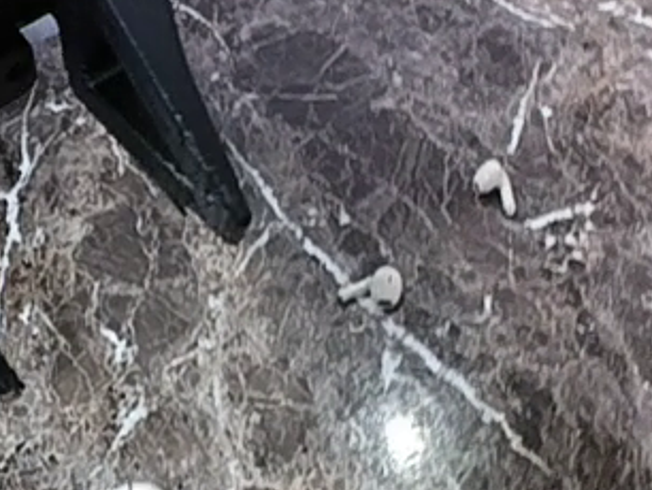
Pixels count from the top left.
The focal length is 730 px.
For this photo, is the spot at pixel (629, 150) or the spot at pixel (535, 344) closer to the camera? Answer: spot at pixel (535, 344)
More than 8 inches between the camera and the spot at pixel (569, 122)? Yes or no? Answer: yes
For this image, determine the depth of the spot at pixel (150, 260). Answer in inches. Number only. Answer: 15.7
